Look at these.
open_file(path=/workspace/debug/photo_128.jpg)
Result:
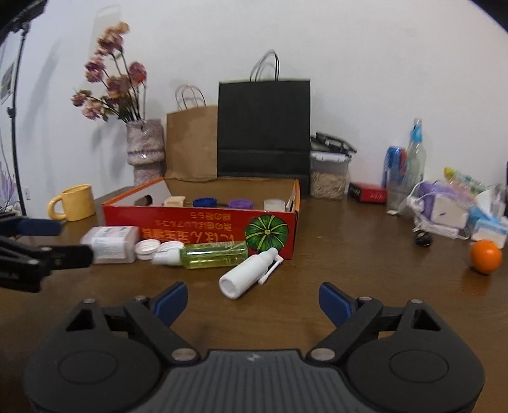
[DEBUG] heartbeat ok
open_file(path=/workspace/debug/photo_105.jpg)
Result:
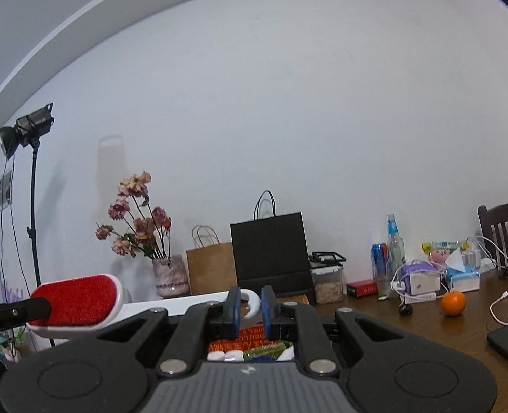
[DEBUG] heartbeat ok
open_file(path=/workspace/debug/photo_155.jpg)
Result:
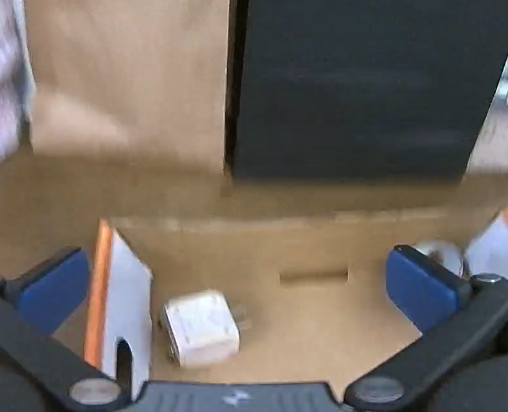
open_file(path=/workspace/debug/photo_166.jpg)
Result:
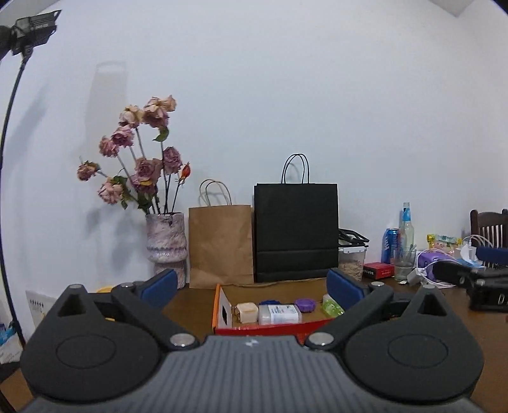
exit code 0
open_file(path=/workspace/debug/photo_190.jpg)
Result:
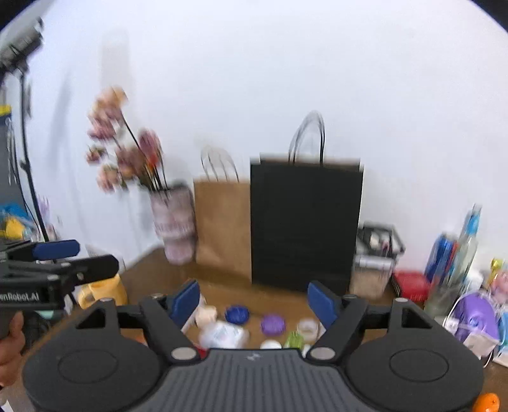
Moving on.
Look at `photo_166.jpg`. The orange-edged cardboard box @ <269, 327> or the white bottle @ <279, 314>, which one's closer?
the orange-edged cardboard box
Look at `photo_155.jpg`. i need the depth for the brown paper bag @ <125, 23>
~40.1 centimeters
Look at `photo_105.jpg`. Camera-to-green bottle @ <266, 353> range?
~44.2 centimeters
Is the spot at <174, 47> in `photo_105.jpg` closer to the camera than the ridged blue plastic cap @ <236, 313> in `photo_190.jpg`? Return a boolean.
false
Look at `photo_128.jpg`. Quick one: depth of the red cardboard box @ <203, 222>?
~32.8 centimeters
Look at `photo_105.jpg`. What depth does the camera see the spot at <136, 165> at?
~111.7 centimeters
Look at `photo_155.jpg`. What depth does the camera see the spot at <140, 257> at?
~36.2 centimeters
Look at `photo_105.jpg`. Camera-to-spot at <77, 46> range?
~133.3 centimeters
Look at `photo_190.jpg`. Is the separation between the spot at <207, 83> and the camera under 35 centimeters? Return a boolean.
false
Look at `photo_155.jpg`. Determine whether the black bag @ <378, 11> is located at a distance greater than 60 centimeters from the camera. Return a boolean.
false
